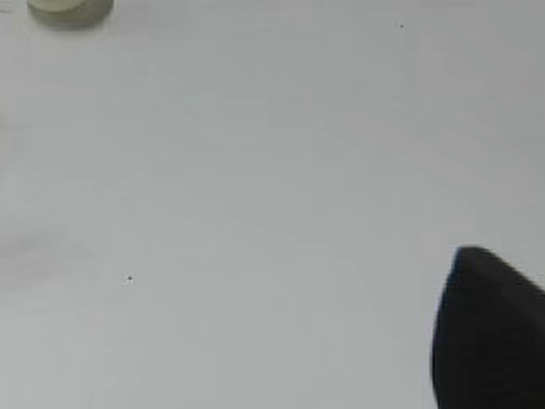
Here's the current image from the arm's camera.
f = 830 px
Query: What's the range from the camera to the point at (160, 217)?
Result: 387 millimeters.
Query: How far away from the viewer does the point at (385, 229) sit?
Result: 391 millimeters.
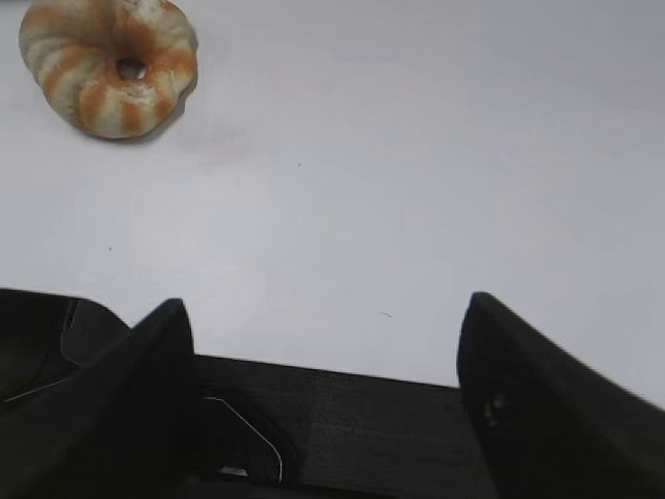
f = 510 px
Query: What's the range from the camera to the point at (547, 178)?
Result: 333 millimeters.
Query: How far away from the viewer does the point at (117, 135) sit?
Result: 328 millimeters.
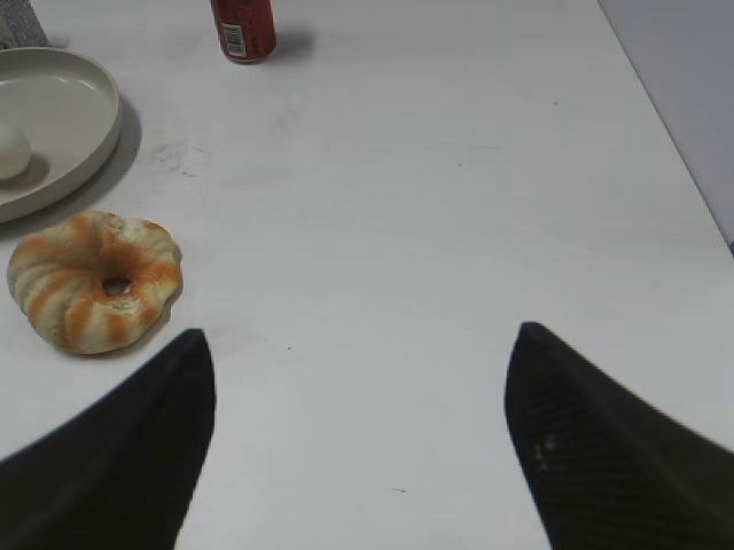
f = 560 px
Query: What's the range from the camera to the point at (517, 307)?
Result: 382 millimeters.
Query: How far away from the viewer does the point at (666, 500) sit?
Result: 64 millimeters.
